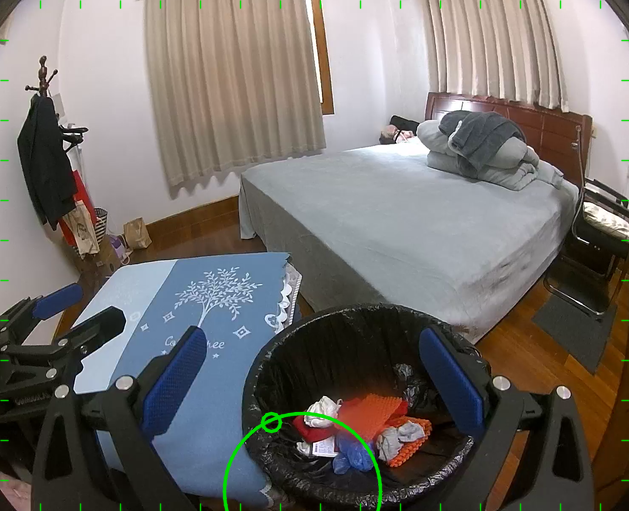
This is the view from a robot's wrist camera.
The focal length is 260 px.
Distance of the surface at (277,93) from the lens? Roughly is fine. Roughly 79in from the viewpoint.
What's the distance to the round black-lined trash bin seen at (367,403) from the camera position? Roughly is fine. Looks like 15in.
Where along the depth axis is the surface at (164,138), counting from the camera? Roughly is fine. Close to 69in.
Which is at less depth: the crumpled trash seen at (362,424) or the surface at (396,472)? The surface at (396,472) is in front.
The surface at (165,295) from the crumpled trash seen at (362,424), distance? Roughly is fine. Approximately 20in.
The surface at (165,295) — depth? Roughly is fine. It's roughly 22in from the lens.
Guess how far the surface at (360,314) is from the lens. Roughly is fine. About 17in from the camera.
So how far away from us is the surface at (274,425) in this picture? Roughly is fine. Around 11in.
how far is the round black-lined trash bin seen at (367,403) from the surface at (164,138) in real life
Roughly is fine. Just about 90in.
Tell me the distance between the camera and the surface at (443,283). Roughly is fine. Maybe 22in.
